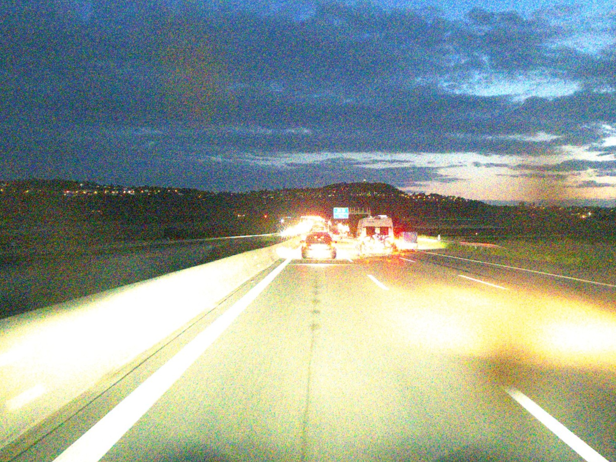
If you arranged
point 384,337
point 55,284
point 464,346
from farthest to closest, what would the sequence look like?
point 55,284, point 384,337, point 464,346

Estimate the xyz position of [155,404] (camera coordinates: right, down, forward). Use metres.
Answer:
(-1.36, 1.48, 5.96)

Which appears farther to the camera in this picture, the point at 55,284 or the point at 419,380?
the point at 55,284

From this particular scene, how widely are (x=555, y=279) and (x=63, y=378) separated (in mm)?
19852

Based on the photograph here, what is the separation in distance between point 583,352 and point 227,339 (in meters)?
4.90

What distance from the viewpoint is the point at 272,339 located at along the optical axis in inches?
377

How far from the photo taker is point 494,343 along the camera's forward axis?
929 centimetres

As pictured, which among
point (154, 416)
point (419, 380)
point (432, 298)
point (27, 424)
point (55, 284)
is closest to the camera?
point (27, 424)

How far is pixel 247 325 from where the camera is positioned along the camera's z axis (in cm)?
1095

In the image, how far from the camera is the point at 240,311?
42.3ft

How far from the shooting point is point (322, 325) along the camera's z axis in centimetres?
1117

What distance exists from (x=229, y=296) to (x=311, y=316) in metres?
4.04

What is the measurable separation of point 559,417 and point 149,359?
4.78 m

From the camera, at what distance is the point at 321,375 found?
23.7 feet

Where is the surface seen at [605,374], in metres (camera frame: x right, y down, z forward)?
(3.32, 1.52, 7.27)

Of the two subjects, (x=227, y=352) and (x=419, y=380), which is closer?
(x=419, y=380)

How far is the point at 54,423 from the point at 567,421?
4172mm

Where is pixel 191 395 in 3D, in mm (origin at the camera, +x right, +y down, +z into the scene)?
(-1091, 1466, 6255)

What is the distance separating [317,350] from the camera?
8.71 m

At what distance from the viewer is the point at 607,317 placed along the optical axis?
482 inches

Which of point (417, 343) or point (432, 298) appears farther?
point (432, 298)

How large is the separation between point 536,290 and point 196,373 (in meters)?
13.1

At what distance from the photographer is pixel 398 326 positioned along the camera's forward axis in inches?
433
